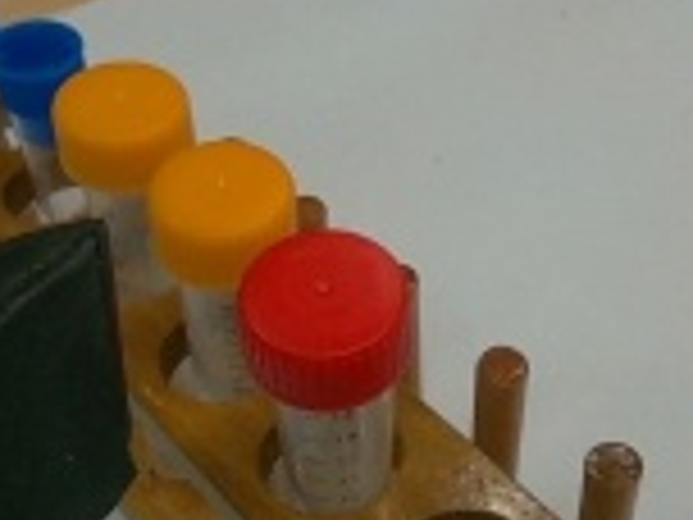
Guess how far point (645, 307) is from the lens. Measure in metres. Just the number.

0.287

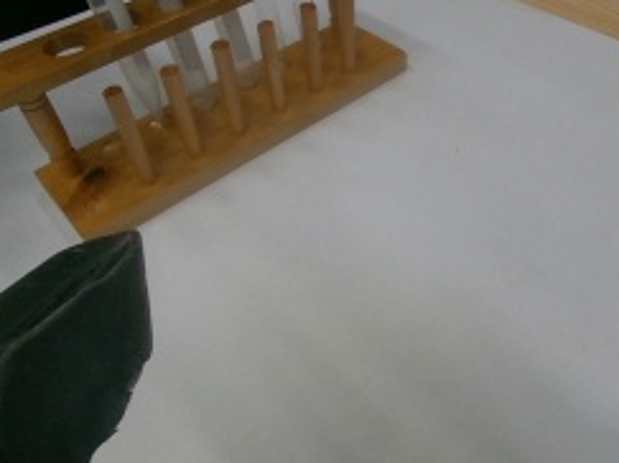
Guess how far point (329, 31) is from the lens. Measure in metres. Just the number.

0.396

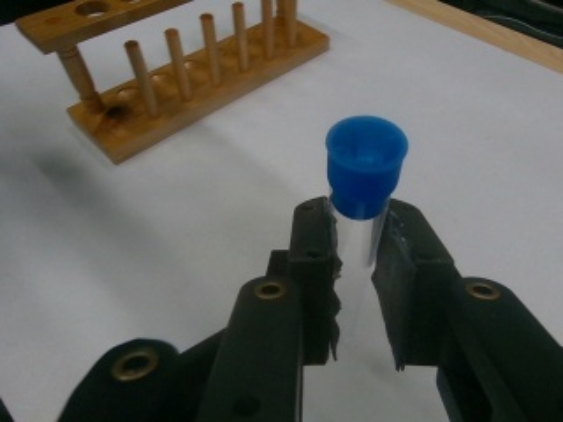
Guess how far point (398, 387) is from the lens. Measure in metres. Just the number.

0.192

